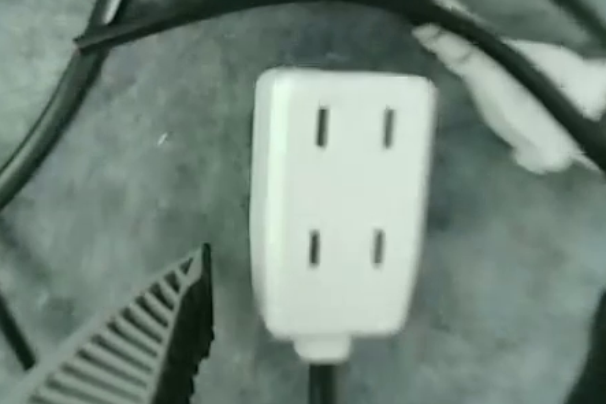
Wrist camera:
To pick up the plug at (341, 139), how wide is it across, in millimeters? 28 millimeters
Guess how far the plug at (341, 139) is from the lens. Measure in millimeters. 95 millimeters
